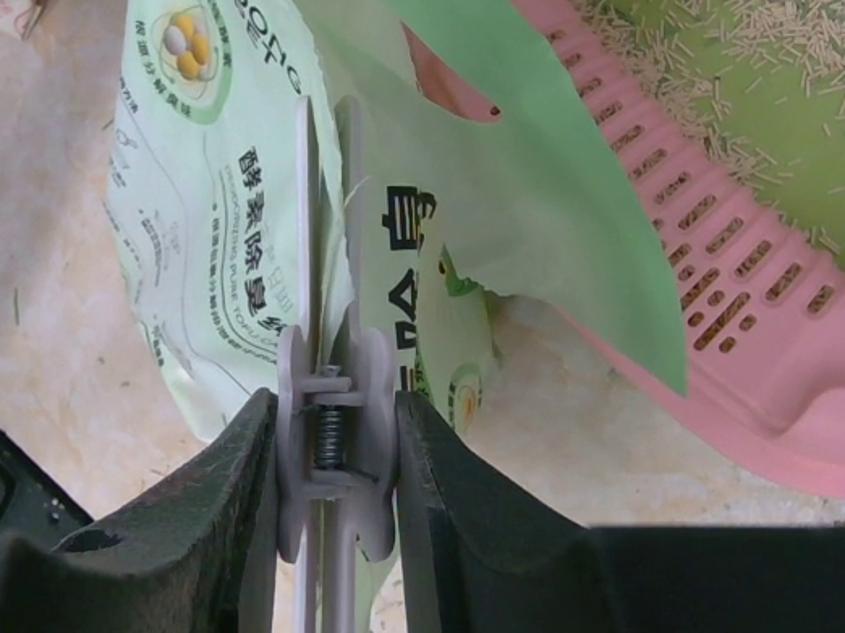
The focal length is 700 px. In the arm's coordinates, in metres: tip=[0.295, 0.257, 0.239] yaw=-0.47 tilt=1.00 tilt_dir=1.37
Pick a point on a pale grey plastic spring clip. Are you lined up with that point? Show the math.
Pale grey plastic spring clip: at (327, 400)
Spot straight below the gripper: (348, 402)
Offset right in the image: about 0.003 m
Offset up in the image: about 0.001 m
Image right, in the arm's axes = (cos(yaw), sin(yaw)) = (cos(-0.47), sin(-0.47)) = (0.892, -0.453)
Image up, in the arm's axes = (-sin(yaw), cos(yaw)) = (0.453, 0.892)
Move = offset right * image right + offset up * image up = 0.003 * (0.892, -0.453) + 0.001 * (0.453, 0.892) = (0.003, 0.000) m
Goal = tip + move = (0.295, 0.257) + (0.003, 0.000) = (0.298, 0.257) m
Length of the move = sqrt(0.003^2 + 0.000^2) = 0.003 m
Lined up (within 0.02 m)? 0.003 < 0.02, so yes
